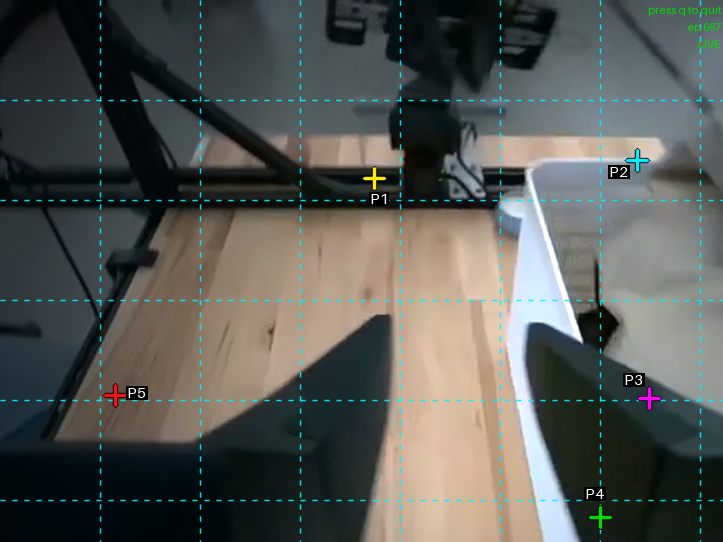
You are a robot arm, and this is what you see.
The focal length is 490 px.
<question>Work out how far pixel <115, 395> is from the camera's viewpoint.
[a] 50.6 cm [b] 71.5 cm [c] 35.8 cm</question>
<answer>a</answer>
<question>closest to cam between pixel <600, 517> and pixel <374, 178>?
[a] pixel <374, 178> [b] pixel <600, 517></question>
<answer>b</answer>
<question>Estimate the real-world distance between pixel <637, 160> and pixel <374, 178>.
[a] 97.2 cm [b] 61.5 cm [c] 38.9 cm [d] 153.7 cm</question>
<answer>c</answer>
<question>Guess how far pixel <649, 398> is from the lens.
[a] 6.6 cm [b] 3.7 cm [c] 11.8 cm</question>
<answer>a</answer>
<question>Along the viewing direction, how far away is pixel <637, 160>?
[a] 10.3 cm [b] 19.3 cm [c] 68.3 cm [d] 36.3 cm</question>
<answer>d</answer>
